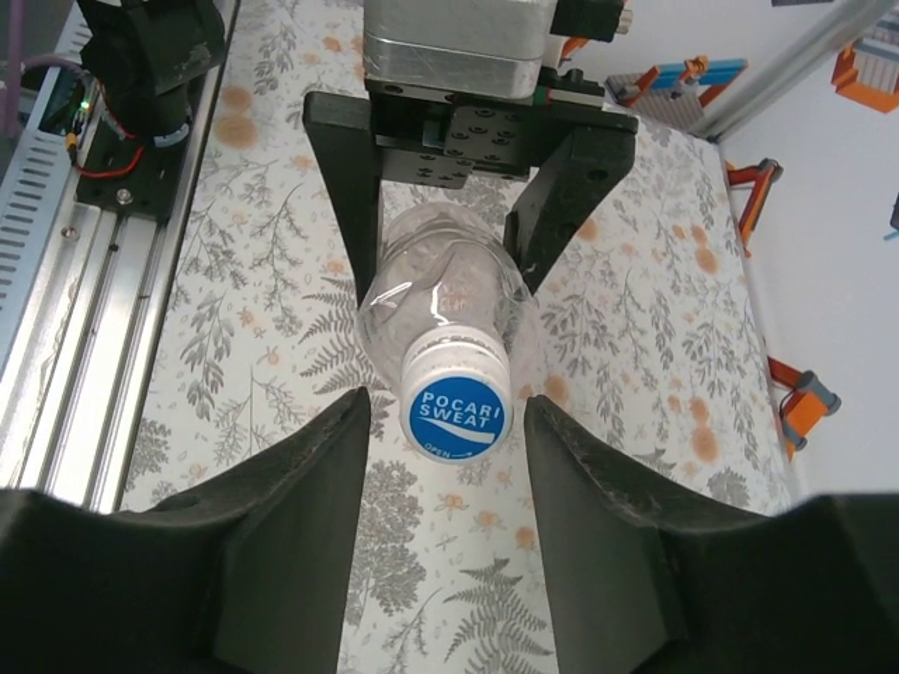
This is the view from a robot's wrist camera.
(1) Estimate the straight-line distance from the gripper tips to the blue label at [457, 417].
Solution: ~10 mm.
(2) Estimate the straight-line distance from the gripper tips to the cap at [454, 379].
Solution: ~15 mm.
